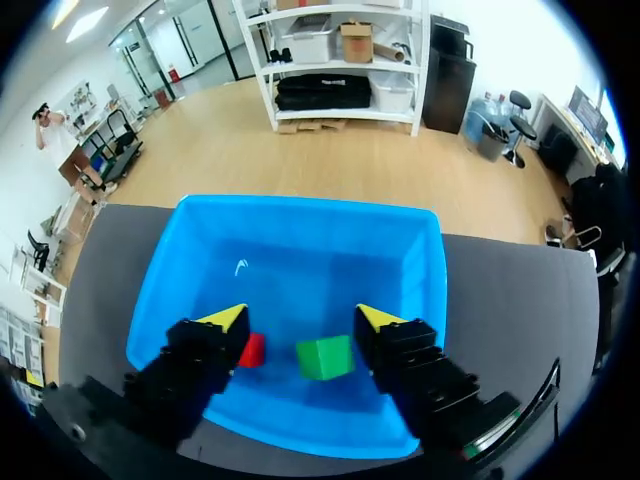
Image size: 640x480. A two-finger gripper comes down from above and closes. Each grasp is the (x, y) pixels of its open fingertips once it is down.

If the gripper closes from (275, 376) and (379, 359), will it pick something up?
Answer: Yes

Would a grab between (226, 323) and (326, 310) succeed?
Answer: No

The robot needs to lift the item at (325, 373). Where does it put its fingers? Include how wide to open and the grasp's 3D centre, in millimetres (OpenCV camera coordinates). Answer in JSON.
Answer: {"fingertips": [[316, 323], [330, 389]], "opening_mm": 48, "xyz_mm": [9, 81, 121]}

